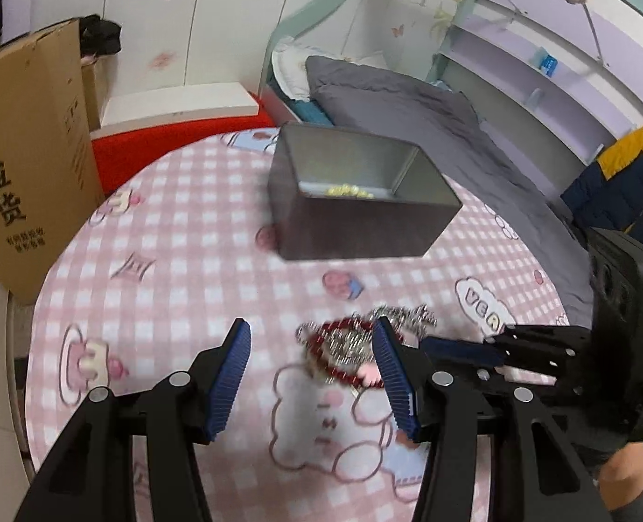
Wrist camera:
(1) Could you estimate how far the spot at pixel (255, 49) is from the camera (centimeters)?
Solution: Around 104.7 cm
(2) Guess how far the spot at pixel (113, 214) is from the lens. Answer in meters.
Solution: Around 0.192 m
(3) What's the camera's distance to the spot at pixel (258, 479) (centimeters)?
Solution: Around 12.2 cm
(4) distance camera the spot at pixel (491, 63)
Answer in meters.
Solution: Around 1.189 m
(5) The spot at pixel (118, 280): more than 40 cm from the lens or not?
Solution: No
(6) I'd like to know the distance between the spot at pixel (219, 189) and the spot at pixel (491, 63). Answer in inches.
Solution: Around 72.0 in
